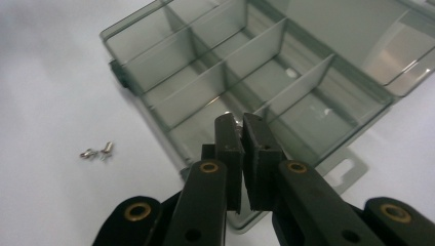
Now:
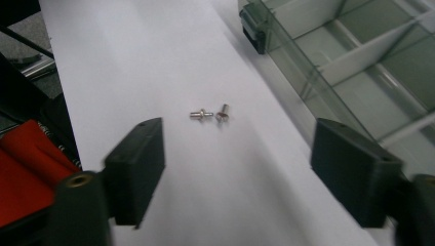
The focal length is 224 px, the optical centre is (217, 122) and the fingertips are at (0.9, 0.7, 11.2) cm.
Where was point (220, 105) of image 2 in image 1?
[105, 143]
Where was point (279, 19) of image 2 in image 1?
[133, 71]
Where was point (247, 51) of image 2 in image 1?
[129, 95]
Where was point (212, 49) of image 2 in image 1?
[102, 96]
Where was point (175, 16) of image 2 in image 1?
[74, 72]
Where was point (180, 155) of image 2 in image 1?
[72, 190]
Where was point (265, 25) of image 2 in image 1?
[125, 76]
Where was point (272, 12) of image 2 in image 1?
[123, 67]
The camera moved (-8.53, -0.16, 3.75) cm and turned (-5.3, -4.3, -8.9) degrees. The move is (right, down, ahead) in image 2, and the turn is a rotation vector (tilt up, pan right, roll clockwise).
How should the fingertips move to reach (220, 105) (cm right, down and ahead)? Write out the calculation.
Same point in image 1: (105, 143)
Lens distortion: small
Without the rotation = (105, 143) rotated by (5.3, 4.3, 8.9) degrees = (125, 106)
Shift in x = 125 - 220 = -95 px
Pixels from centre = 125 - 217 = -92 px
Depth = (focal length × move right - pixels from centre × move ahead) / shift = (224 × (-8.53) - (-92) × 3.75) / (-95) = (-1910.72 - (-345)) / (-95) = -1565.72 / (-95) = 16.5 cm
Right of the camera = (x - centre x) × depth / focal length = (220 - 217) × 16.5 / 224 = 0.2 cm
Down from the camera = (y - centre y) × depth / focal length = (105 - 122) × 16.5 / 224 = -1.3 cm
From the fingertips = (right, down, depth) - fingertips = (0.2, -1.3, 16.5) - (0.9, 0.7, 11.2) = (-0.7, -2.0, 5.3) cm
Between the fingers? no
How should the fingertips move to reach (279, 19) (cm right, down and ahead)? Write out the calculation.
Same point in image 1: (133, 71)
Lens distortion: small
Without the rotation = (133, 71) rotated by (5.3, 4.3, 8.9) degrees = (160, 39)
Shift in x = 160 - 279 = -119 px
Pixels from centre = 160 - 217 = -57 px
Depth = (focal length × move right - pixels from centre × move ahead) / shift = (224 × (-8.53) - (-57) × 3.75) / (-119) = (-1910.72 - (-213.75)) / (-119) = -1696.97 / (-119) = 14.3 cm
Right of the camera = (x - centre x) × depth / focal length = (279 - 217) × 14.3 / 224 = 4.0 cm
Down from the camera = (y - centre y) × depth / focal length = (19 - 122) × 14.3 / 224 = -6.6 cm
From the fingertips = (right, down, depth) - fingertips = (4.0, -6.6, 14.3) - (0.9, 0.7, 11.2) = (3.1, -7.3, 3.1) cm
Between the fingers? no
